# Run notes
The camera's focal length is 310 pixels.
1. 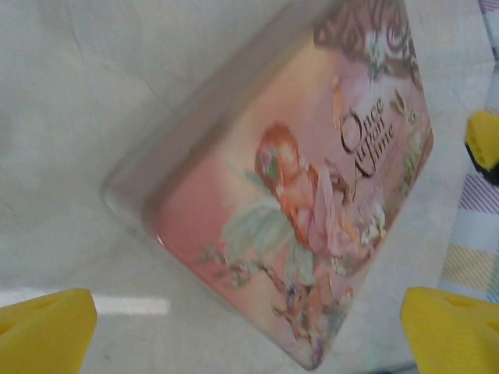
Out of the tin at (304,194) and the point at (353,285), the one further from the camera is the point at (353,285).
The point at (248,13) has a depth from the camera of 239 mm.
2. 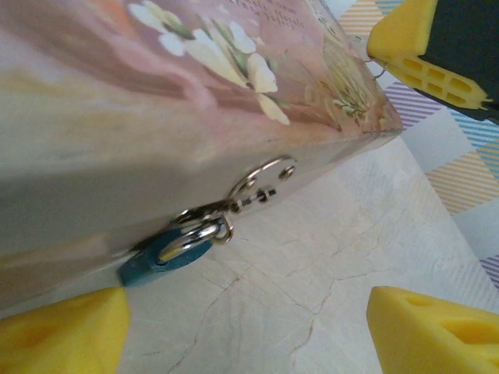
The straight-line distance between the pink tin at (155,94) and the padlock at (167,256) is 49 mm.
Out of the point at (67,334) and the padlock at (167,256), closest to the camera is the point at (67,334).
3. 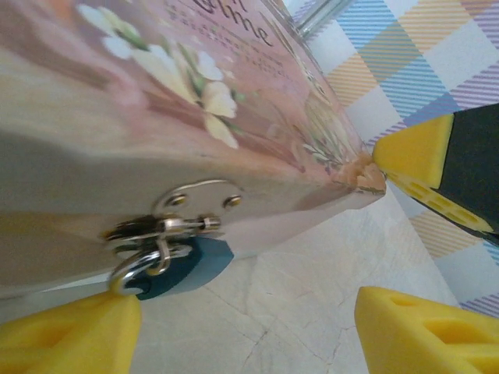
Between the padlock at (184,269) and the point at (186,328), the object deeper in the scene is the point at (186,328).
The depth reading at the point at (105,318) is 72 mm.
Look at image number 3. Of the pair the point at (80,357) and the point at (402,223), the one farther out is the point at (402,223).
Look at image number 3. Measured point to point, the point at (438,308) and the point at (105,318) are 80 mm apart.
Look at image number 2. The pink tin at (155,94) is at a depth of 64 mm.
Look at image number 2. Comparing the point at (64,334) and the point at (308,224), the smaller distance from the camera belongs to the point at (64,334).
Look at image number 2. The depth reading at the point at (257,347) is 138 mm.
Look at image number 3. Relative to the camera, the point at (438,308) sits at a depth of 73 mm.
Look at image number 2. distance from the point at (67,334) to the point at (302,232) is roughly 158 mm
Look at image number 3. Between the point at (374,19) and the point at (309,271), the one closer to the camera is the point at (309,271).
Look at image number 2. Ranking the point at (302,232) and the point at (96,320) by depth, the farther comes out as the point at (302,232).
